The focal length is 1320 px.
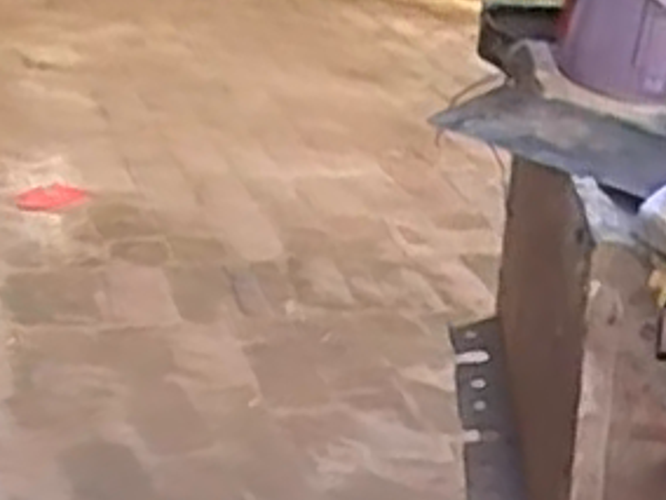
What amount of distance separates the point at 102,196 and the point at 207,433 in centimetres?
92.3

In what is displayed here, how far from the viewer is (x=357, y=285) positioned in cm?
246.7

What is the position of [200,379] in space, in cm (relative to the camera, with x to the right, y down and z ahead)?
(-21.7, 21.1, 215.2)

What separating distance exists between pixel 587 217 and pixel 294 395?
51.80 inches

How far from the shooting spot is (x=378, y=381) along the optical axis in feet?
7.13

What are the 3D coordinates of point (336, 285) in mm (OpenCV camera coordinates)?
(6, 65, 2433)

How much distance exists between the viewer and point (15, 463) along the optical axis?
1916mm

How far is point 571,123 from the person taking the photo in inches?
39.08

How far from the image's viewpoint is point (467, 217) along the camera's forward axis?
9.192ft

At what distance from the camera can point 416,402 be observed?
2123 mm

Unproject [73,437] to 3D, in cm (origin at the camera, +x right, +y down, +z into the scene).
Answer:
(-39.4, 28.5, 199.6)

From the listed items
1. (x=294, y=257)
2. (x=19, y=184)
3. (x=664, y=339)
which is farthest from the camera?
(x=19, y=184)

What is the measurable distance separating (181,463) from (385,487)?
0.31 m

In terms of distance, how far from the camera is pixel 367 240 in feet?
8.87

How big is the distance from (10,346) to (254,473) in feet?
1.56

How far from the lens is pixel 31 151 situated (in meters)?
2.84

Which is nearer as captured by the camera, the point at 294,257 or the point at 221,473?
the point at 221,473

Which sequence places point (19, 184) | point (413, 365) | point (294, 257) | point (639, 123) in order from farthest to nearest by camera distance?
point (19, 184) > point (294, 257) > point (413, 365) > point (639, 123)

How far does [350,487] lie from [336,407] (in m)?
0.21

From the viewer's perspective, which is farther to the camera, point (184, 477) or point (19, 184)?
point (19, 184)

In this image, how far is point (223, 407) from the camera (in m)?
2.09

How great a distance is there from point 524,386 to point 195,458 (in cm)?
99.0

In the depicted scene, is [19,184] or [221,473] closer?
[221,473]
